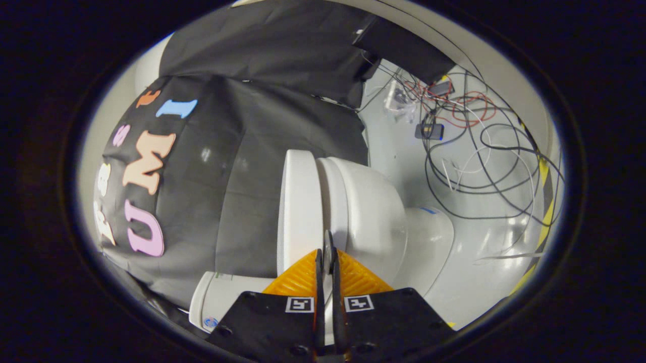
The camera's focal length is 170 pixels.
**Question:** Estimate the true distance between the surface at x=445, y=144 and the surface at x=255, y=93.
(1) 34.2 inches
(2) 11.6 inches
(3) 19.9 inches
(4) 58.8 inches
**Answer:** (1)

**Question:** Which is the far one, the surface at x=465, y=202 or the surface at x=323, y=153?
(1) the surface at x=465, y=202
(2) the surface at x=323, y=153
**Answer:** (2)

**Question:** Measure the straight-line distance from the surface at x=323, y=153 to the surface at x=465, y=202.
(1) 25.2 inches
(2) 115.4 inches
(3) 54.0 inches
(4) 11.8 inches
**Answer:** (1)

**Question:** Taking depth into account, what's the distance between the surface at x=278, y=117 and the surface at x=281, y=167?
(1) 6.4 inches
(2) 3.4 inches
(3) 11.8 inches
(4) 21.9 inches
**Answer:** (3)

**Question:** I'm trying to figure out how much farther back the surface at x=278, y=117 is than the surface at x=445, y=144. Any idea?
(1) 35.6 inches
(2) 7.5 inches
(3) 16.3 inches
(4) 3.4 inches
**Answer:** (3)

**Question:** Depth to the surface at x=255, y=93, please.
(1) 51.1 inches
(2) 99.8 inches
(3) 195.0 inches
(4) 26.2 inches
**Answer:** (4)

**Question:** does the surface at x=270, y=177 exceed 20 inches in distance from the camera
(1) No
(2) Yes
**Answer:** (2)

